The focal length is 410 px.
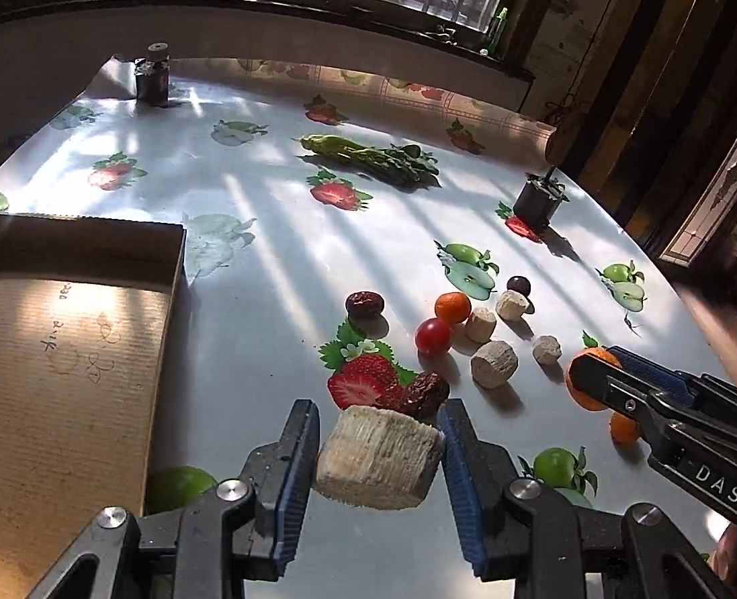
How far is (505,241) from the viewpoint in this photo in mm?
498

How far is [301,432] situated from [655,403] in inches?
5.73

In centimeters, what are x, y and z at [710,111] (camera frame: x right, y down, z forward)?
(133.0, -74.4, 106.9)

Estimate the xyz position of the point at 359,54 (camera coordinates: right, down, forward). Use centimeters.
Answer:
(-3.2, -78.8, 116.0)

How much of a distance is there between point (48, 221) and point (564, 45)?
1.650 metres

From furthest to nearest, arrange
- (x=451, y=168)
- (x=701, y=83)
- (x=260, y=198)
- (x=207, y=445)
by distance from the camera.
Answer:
(x=701, y=83) > (x=451, y=168) > (x=260, y=198) > (x=207, y=445)

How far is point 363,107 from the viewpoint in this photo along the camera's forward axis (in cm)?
67.5

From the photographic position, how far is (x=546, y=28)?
46.13 inches

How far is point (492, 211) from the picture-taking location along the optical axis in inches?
21.65

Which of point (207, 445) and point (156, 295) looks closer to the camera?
point (207, 445)

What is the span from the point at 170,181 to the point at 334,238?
196 millimetres

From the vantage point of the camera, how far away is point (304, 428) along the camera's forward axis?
0.344 ft

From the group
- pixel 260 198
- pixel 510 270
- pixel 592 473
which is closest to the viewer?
pixel 592 473

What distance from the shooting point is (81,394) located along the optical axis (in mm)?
214

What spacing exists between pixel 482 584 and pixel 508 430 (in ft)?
0.405

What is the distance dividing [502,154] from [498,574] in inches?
31.21

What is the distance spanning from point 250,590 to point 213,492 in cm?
15.1

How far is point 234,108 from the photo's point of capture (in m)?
0.588

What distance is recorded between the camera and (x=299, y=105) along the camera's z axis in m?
0.642

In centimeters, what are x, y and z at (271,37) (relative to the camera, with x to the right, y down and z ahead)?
(-30.3, -80.7, 106.7)

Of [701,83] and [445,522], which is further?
[701,83]

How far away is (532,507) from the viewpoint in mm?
70

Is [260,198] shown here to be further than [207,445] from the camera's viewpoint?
Yes
